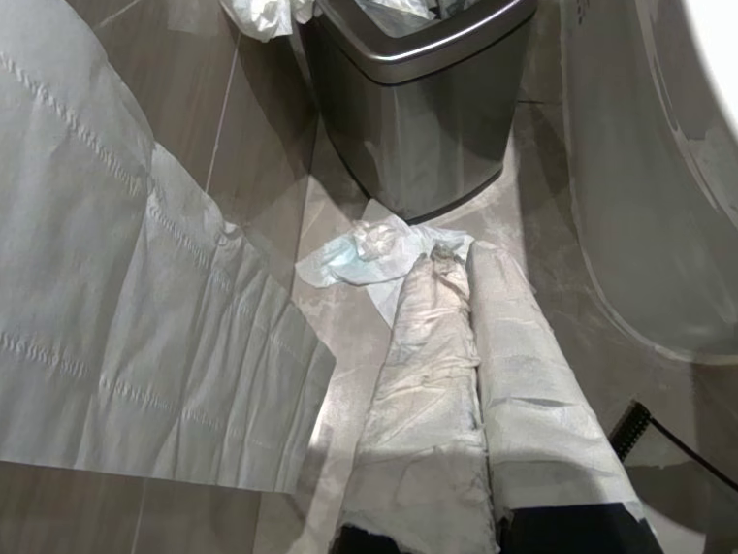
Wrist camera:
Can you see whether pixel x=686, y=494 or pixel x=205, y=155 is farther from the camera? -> Pixel x=686, y=494 sits farther back.
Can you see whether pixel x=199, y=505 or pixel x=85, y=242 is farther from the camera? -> Pixel x=199, y=505 sits farther back.
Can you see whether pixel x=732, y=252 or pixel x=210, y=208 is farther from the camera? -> Pixel x=732, y=252 sits farther back.
